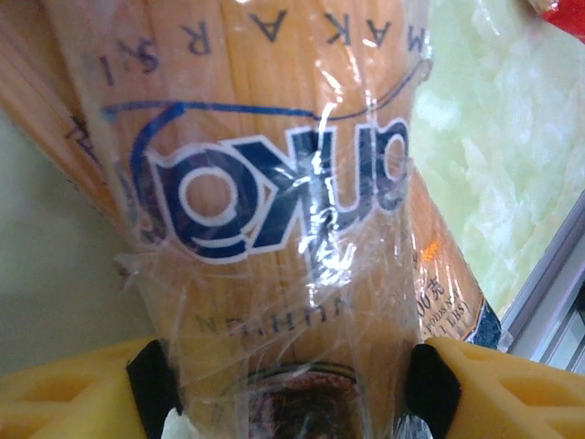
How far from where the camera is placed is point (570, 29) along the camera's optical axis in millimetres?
162

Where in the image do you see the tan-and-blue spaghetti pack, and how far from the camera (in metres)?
[274,184], 0.064 metres

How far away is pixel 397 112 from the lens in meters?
0.072

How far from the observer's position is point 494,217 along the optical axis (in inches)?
6.84

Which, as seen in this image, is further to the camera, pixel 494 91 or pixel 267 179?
pixel 494 91

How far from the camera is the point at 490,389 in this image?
0.063m

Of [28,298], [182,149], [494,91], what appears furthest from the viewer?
[494,91]

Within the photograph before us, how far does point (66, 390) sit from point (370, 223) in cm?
6.8

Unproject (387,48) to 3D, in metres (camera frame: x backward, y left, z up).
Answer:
(-0.067, -0.018, 0.032)

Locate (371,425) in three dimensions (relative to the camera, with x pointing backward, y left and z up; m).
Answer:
(-0.082, -0.018, -0.047)

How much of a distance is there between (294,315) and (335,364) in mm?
16

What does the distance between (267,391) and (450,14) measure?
158mm

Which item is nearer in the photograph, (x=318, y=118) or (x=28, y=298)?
(x=318, y=118)

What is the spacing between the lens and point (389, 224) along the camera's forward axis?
7.8cm

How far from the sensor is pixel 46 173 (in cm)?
8.6

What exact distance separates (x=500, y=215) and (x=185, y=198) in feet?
0.541

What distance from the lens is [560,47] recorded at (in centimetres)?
18.8

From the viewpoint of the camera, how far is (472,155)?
0.529 feet
